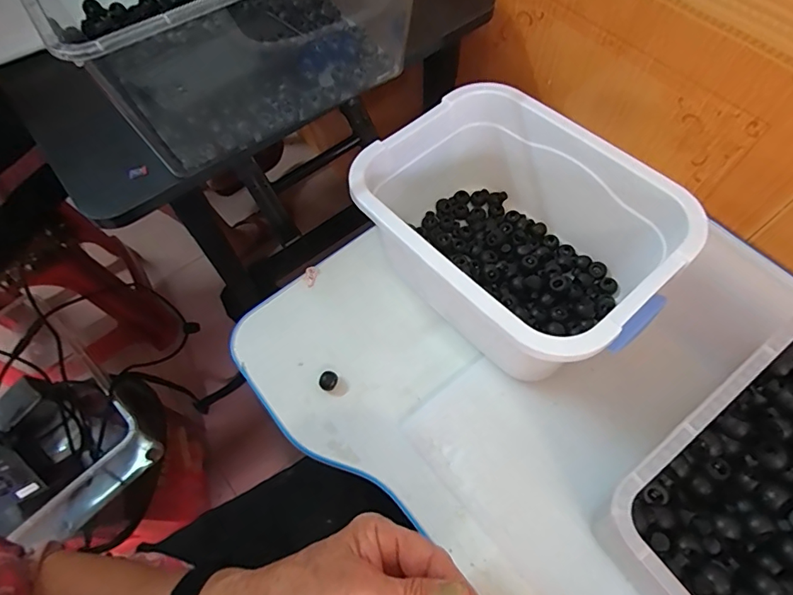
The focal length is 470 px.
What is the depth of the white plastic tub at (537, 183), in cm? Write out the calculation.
Opposite edges: (399, 129), (614, 339)
Physical size ~ 27.4 cm
Size in pixels = sqrt((614 - 399)**2 + (339 - 129)**2) = 301 px
Depth = focal length * physical size / size in pixels = 470 * 27.4 / 301 = 42.8 cm
